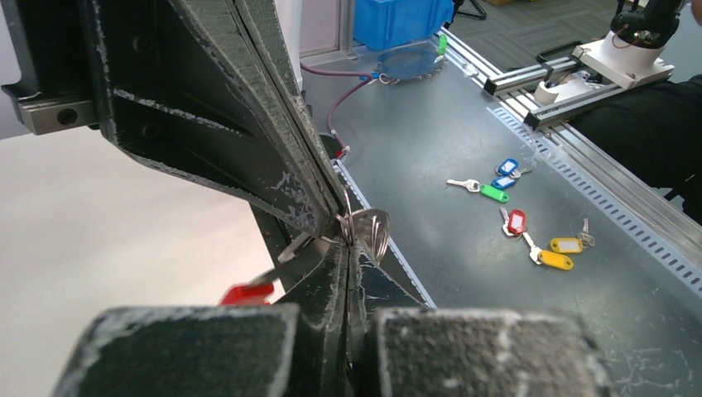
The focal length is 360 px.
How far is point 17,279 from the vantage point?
444 millimetres

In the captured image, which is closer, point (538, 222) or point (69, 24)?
point (69, 24)

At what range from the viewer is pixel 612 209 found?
566mm

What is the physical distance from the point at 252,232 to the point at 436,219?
271 mm

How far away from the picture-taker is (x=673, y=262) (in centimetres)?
50.8

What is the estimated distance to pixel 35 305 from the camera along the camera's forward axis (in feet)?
1.395

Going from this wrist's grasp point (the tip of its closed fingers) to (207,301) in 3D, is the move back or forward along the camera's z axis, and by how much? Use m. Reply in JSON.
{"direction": "forward", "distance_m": 0.292}

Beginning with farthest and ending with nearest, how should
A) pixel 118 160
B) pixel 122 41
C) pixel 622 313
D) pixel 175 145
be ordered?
pixel 118 160 > pixel 622 313 > pixel 175 145 > pixel 122 41

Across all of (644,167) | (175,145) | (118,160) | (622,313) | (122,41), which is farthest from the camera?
(644,167)

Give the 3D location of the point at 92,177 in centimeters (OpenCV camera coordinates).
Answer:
(-40.8, -3.5, 55.2)

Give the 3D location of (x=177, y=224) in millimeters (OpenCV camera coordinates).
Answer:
(-252, 36, 509)

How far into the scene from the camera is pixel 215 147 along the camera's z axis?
4.82 inches

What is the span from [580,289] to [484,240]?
0.447ft

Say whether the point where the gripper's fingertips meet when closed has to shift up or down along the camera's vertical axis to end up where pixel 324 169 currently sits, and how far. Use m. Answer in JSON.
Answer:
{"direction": "up", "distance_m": 0.027}

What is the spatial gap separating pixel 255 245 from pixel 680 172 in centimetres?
83.3

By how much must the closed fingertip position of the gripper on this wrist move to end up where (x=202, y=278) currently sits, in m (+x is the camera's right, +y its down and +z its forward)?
(-0.194, 0.084, 0.310)

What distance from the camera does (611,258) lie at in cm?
50.7

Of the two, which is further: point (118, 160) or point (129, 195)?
point (118, 160)

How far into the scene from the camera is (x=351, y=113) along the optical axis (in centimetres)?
67.9

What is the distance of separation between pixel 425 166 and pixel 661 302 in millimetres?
371

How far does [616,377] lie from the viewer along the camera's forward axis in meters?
0.405

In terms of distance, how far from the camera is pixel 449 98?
2.382 ft

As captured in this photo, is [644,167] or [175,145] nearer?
[175,145]

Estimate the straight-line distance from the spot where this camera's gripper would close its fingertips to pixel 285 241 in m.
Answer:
0.371

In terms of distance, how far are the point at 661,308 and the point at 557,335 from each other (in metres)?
0.592

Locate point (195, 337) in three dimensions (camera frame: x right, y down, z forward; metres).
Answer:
(-0.014, 0.013, 0.033)

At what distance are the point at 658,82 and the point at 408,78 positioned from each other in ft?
1.814
